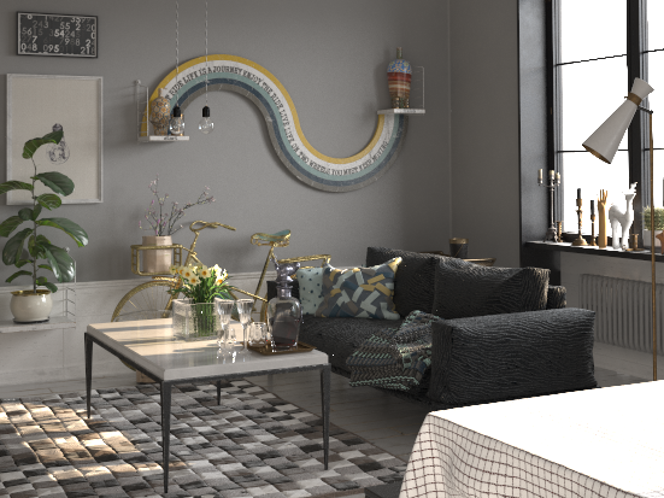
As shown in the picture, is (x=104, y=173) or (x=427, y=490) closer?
(x=427, y=490)

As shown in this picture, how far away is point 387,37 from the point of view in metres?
7.68

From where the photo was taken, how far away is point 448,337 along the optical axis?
4.90 m

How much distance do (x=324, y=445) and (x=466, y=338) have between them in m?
0.80

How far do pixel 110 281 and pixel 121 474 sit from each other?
8.06 feet

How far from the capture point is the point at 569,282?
7.17 meters

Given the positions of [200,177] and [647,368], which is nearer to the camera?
[647,368]

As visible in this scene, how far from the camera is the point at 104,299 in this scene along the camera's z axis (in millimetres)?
6966

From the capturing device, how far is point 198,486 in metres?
4.48

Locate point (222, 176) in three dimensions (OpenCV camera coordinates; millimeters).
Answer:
(-736, -490, 7231)

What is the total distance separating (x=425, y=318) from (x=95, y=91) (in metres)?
2.71

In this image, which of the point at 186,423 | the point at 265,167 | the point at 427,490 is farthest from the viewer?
the point at 265,167

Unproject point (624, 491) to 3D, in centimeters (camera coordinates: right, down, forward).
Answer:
(47, 39, 173)

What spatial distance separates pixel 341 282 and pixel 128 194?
1.57m

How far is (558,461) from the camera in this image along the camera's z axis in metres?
1.90

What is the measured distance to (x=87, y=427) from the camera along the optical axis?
555 centimetres

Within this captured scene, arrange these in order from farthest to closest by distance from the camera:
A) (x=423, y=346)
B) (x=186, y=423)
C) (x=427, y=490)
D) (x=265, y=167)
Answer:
(x=265, y=167), (x=186, y=423), (x=423, y=346), (x=427, y=490)

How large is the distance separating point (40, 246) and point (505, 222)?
9.99 ft

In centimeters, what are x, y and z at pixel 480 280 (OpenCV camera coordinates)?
(78, 16, 563)

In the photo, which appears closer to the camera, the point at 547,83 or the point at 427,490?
the point at 427,490

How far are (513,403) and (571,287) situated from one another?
493cm

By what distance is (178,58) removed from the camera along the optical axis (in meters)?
7.05

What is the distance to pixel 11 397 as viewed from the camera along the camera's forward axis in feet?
20.9
